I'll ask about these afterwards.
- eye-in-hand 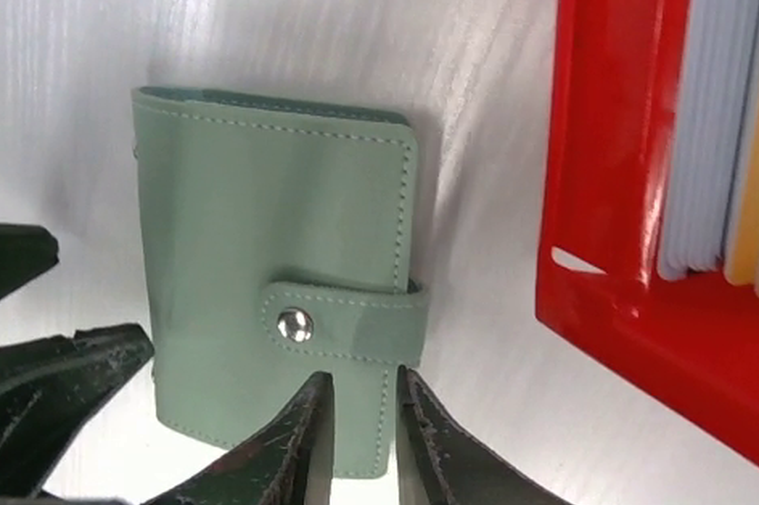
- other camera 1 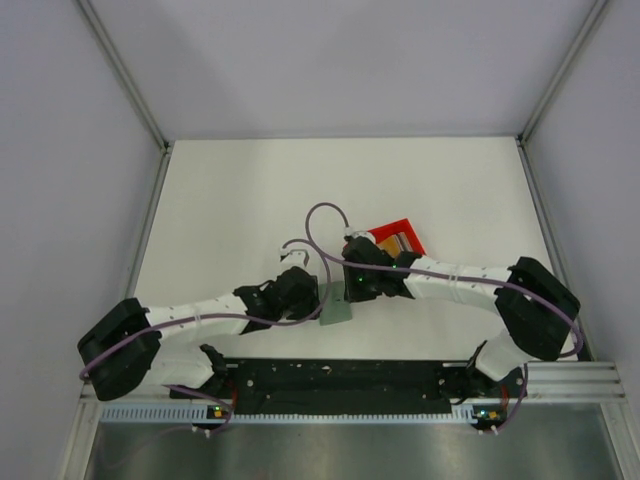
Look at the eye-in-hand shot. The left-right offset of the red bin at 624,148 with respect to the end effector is 1.7 in right.
